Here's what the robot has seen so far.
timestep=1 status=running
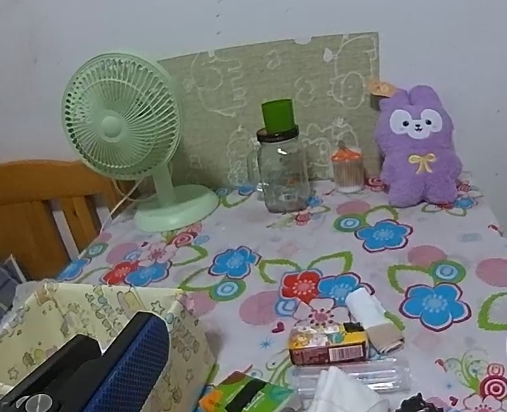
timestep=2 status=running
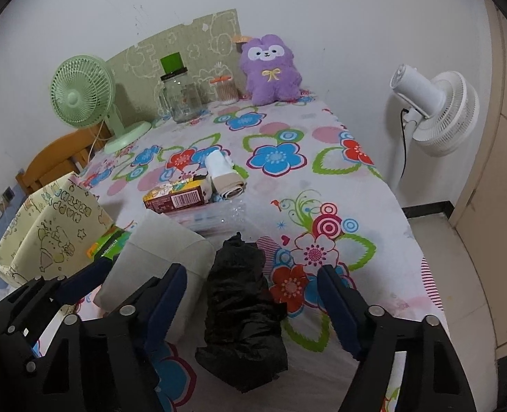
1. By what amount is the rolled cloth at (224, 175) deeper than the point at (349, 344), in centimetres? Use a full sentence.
Relative to the point at (349, 344), the rolled cloth at (224, 175) is further back by 18.8 centimetres.
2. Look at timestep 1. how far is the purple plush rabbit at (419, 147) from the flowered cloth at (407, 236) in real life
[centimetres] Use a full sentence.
The real-world distance between the flowered cloth at (407, 236) and the purple plush rabbit at (419, 147) is approximately 16.1 centimetres.
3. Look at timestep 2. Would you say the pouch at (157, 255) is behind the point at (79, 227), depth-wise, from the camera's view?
no
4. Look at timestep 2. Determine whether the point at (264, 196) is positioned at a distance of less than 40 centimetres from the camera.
yes
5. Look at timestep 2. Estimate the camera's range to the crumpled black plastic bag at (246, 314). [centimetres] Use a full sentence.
The range from the camera to the crumpled black plastic bag at (246, 314) is 11.7 centimetres.
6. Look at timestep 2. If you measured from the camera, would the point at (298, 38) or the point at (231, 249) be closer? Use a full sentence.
Comparing the point at (298, 38) and the point at (231, 249), the smaller distance from the camera belongs to the point at (231, 249).
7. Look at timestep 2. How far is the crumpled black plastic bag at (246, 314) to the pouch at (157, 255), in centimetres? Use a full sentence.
The real-world distance between the crumpled black plastic bag at (246, 314) and the pouch at (157, 255) is approximately 7.4 centimetres.
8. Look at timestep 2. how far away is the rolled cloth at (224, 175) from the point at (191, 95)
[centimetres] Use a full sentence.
The point at (191, 95) and the rolled cloth at (224, 175) are 34.8 centimetres apart.
